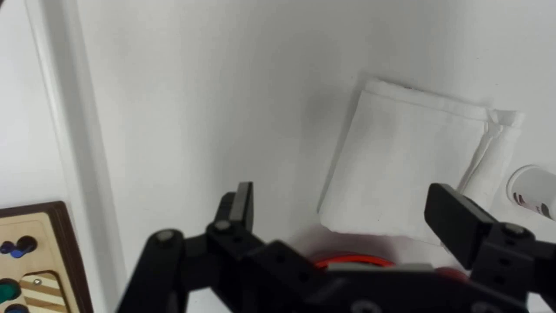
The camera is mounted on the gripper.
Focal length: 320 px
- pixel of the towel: (404, 161)
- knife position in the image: not in this picture
